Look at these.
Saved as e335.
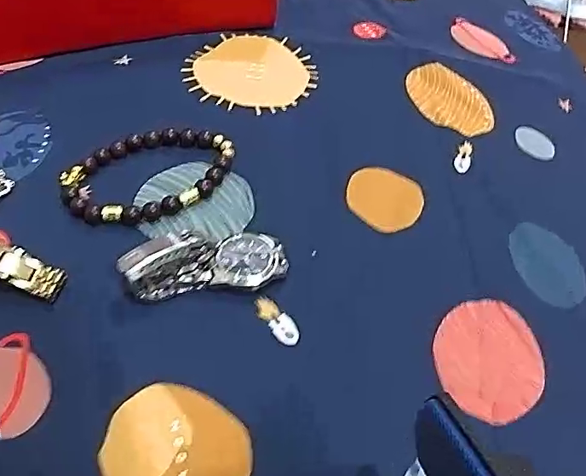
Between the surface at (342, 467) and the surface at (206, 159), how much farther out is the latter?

It's 76 mm deeper.

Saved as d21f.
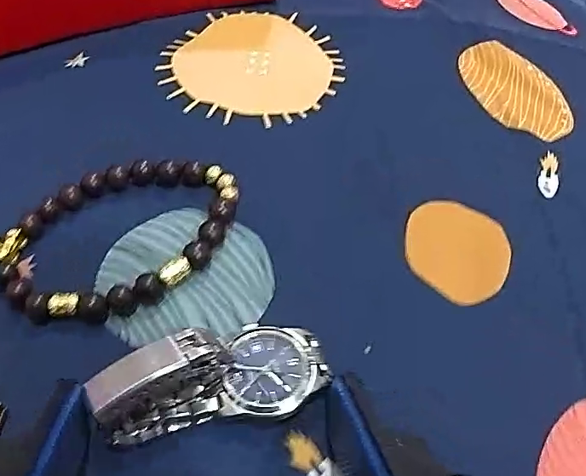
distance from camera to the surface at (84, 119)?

The surface at (84, 119) sits about 175 mm away.

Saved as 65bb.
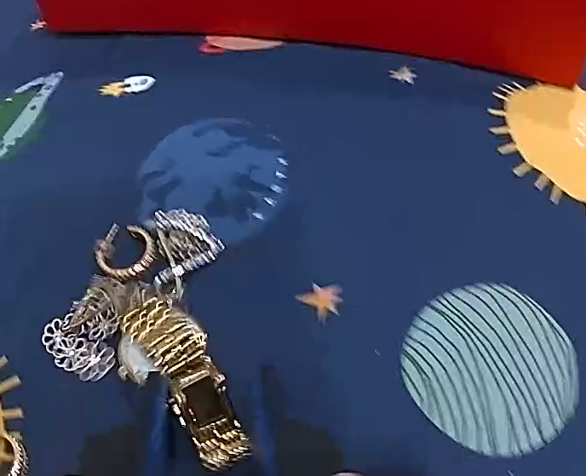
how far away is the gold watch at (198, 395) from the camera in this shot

Close to 114 mm.

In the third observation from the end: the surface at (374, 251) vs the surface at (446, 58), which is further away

the surface at (446, 58)

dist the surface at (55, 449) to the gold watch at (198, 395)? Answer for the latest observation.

About 42 mm, straight-line.

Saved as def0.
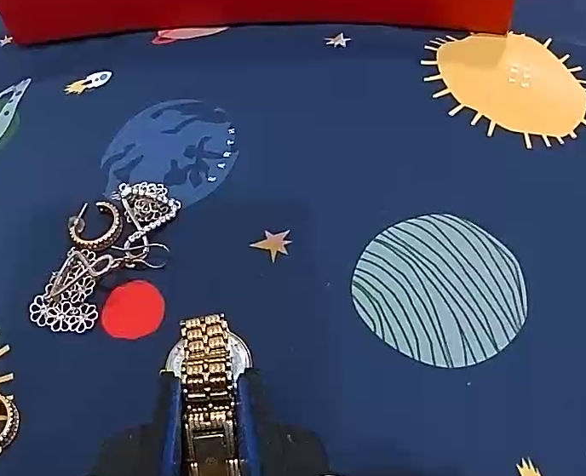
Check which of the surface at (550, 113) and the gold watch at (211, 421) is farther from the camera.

The surface at (550, 113), by depth.

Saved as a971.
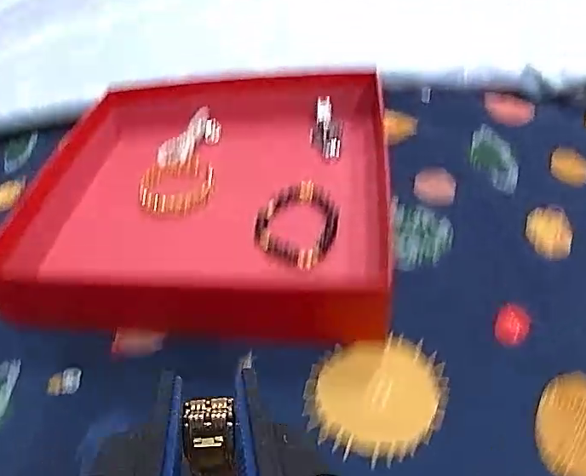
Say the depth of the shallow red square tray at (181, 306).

267 mm, roughly.

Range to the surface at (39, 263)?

Estimated at 341 mm.

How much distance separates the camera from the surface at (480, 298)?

Roughly 290 mm.

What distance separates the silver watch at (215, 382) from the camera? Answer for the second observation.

The camera is 120 mm from the silver watch at (215, 382).

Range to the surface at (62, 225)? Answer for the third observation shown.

The surface at (62, 225) sits about 157 mm away.

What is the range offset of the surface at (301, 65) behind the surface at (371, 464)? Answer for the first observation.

Around 124 mm, I think.

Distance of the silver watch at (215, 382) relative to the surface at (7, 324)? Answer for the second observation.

63 mm

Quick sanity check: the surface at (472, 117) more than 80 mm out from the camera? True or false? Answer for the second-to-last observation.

True

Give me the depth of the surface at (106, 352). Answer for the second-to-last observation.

The camera is 137 mm from the surface at (106, 352).

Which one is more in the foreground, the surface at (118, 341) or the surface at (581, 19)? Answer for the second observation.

The surface at (118, 341), by the look of it.

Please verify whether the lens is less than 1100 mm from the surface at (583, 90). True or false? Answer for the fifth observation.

True

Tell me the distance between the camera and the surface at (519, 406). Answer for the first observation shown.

Around 171 mm.

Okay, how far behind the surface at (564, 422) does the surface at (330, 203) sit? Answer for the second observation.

The surface at (330, 203) is 36 mm farther back.

